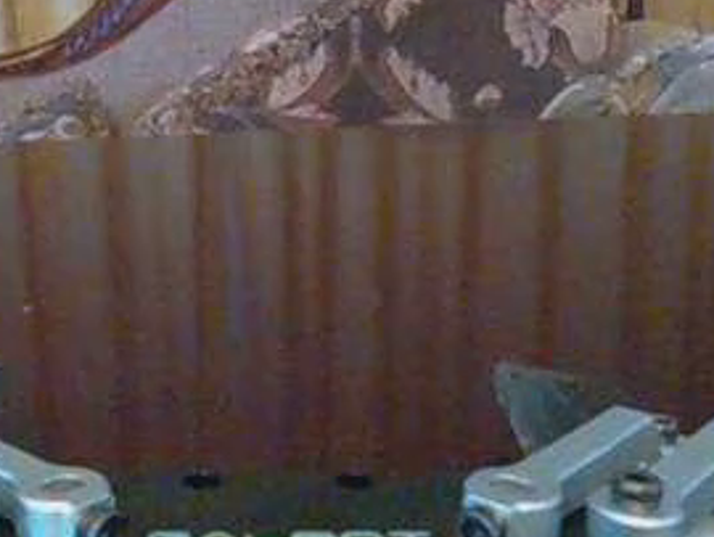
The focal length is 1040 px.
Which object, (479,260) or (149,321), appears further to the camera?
(479,260)

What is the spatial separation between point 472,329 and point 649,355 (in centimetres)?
4.4

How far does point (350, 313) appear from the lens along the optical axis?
0.966ft

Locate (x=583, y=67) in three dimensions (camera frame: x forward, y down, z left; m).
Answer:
(1.407, -0.268, -0.297)

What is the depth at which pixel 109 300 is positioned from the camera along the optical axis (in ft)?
0.997

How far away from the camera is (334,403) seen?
24.7 cm

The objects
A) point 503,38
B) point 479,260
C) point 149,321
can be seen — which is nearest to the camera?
point 149,321

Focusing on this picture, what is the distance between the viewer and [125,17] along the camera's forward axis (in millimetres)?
1608

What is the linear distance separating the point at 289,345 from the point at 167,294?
0.050 meters

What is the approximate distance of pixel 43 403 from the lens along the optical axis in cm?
24.6

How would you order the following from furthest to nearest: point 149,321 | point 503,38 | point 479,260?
1. point 503,38
2. point 479,260
3. point 149,321

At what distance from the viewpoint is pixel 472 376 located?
10.33 inches

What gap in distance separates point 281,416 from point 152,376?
38 millimetres

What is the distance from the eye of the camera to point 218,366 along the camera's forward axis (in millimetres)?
263

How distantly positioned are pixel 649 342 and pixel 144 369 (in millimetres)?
129

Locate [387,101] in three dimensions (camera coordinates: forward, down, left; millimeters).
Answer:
(1397, -224, -40)

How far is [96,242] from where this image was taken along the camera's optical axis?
34.9 centimetres

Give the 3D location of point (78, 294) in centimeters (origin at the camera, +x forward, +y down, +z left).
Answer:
(30.6, 0.8, 8.4)

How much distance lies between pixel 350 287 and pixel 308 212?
0.073 meters

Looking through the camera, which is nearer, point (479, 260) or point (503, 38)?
point (479, 260)

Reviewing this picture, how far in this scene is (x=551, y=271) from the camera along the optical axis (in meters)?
0.326

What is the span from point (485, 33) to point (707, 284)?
112.9 cm
